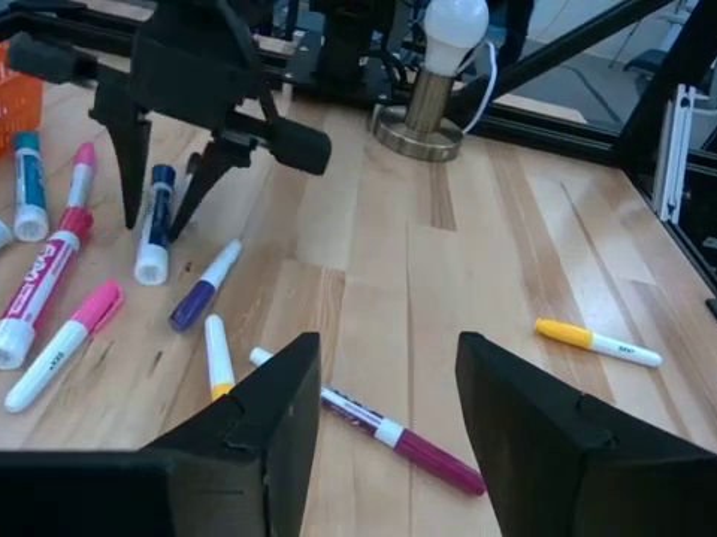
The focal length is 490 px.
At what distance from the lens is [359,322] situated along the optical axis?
306mm

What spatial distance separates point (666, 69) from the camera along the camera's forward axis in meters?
0.527

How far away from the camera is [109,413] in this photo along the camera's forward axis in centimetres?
22.5

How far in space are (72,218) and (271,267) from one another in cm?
12.9

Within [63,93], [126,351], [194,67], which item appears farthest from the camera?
[63,93]

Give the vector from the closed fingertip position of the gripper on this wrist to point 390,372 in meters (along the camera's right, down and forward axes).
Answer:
(0.011, 0.040, 0.171)

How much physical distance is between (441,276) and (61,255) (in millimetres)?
248

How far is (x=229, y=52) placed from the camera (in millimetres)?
245

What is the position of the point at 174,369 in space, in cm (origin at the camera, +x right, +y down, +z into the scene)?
(-9.7, 5.3, 25.1)

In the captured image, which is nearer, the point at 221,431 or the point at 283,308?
the point at 221,431

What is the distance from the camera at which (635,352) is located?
0.327m

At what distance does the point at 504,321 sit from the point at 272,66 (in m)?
0.421

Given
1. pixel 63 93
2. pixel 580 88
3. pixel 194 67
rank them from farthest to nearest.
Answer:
pixel 580 88 → pixel 63 93 → pixel 194 67

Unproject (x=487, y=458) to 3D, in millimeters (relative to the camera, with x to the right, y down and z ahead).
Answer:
(24, 35, 89)

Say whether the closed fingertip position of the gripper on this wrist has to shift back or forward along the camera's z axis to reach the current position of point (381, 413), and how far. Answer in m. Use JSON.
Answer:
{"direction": "forward", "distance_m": 0.148}

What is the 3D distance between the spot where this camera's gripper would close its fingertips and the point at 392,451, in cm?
15.1

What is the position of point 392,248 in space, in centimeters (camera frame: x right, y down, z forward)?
(2.6, -1.5, 37.4)

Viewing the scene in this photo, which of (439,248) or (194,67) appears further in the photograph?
(439,248)

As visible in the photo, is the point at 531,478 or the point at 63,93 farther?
the point at 63,93

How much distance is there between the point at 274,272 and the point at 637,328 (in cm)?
27.0

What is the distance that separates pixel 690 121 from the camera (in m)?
0.532

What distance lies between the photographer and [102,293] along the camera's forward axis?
26.6 centimetres

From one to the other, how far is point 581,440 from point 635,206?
541mm

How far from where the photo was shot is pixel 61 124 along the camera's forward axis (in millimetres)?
408

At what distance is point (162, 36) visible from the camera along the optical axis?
0.762ft

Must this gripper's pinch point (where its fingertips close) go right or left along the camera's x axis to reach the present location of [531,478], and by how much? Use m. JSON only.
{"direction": "right", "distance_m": 0.018}

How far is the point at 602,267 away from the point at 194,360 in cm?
34.1
